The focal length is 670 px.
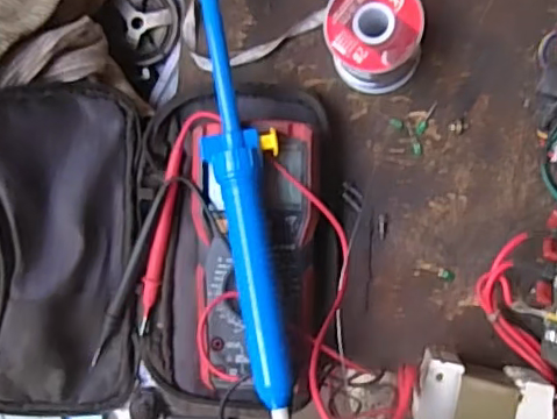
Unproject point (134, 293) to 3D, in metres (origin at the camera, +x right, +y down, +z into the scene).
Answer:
(-0.105, 0.062, 0.495)

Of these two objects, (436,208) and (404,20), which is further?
(436,208)

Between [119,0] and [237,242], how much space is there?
0.742 feet

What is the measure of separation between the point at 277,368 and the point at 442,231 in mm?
158

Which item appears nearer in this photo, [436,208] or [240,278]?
[240,278]

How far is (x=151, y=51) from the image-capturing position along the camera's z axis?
0.527 m

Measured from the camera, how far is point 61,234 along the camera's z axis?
1.554 ft

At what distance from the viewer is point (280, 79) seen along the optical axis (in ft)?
1.661

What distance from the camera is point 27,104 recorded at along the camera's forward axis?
0.443m

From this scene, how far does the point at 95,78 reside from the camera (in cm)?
48.1

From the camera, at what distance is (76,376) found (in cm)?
49.7

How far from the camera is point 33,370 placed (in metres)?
0.484

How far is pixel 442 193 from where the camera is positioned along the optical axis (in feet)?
1.579

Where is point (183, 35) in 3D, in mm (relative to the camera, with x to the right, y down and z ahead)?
(-72, -132, 514)

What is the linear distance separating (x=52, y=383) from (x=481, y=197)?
1.107ft

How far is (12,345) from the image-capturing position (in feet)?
1.566

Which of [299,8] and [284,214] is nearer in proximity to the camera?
[284,214]

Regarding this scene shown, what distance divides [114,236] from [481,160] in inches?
10.65

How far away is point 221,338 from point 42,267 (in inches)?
5.29

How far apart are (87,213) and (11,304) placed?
0.265 ft

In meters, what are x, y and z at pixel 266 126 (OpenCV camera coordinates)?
(-0.008, -0.055, 0.443)
